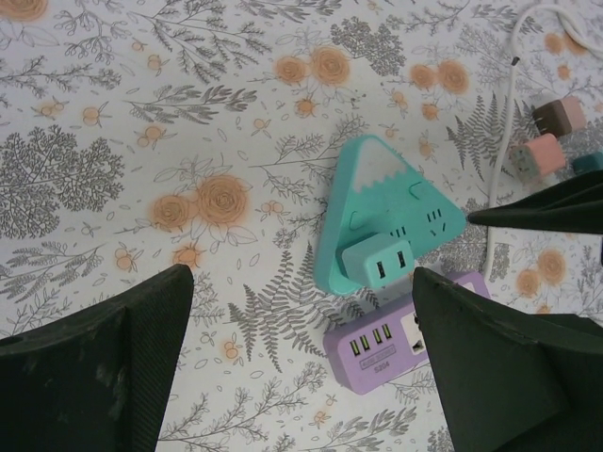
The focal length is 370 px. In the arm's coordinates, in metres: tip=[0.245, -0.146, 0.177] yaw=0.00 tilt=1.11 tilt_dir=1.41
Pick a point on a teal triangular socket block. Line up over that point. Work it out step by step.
Teal triangular socket block: pixel (380, 195)
Where the gripper would land: (239, 290)
Error right in the image ≈ 0.107 m
Error up in the image ≈ 0.078 m
Image right, in the arm's axes = (cos(yaw), sin(yaw)) = (cos(0.00), sin(0.00)) = (1.000, 0.000)
Image up, in the arm's axes = (-sin(yaw), cos(yaw)) = (0.000, 1.000)
Move = error right · image right + error up · image up = 0.107 · (1.000, 0.000) + 0.078 · (0.000, 1.000) = (0.107, 0.078) m
Goal = tip + move = (0.245, -0.146) + (0.107, 0.078) = (0.352, -0.068) m
Distance to move = √(0.107² + 0.078²) = 0.132 m
Lined up before the move (within 0.02 m)? 0.132 ≥ 0.02, so no
